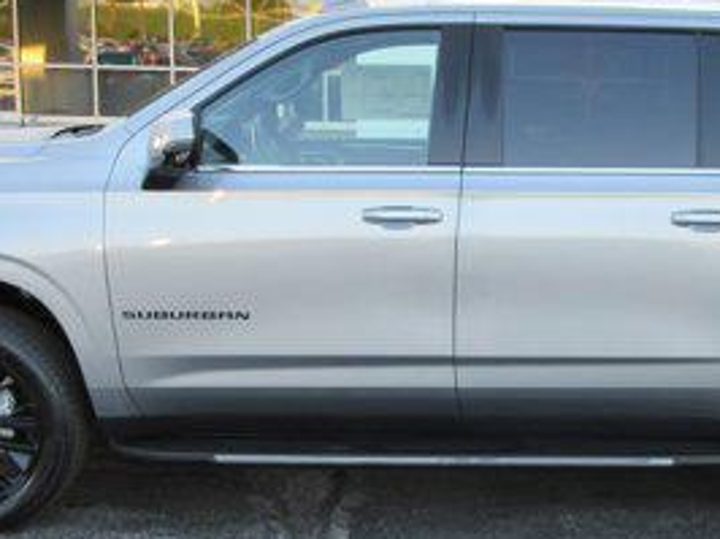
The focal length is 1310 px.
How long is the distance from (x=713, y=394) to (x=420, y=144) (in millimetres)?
1398

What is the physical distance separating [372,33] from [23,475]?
2.08m

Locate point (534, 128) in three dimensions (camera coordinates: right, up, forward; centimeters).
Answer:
(63, 51, 474)

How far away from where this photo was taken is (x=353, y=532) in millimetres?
5061

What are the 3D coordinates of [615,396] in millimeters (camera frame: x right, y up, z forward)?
(926, -460, 4679)

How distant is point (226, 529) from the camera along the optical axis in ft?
16.9

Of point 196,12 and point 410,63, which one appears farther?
point 196,12

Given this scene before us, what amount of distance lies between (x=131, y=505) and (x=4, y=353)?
922mm

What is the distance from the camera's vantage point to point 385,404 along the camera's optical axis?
4770 mm

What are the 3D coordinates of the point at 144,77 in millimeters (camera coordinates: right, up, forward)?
(-3293, 2969, 21127)

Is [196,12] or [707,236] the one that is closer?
[707,236]

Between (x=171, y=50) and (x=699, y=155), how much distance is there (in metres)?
17.2

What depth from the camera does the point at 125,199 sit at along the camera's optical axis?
188 inches

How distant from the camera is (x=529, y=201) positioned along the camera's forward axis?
15.2 ft

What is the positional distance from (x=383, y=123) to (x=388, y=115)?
0.12 ft

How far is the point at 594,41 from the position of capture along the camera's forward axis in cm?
479

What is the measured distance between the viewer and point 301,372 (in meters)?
4.76

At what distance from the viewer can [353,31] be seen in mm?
4840

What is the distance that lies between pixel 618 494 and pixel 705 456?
2.56 feet

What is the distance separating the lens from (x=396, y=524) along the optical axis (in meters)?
5.14

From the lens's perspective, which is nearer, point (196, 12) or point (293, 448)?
point (293, 448)
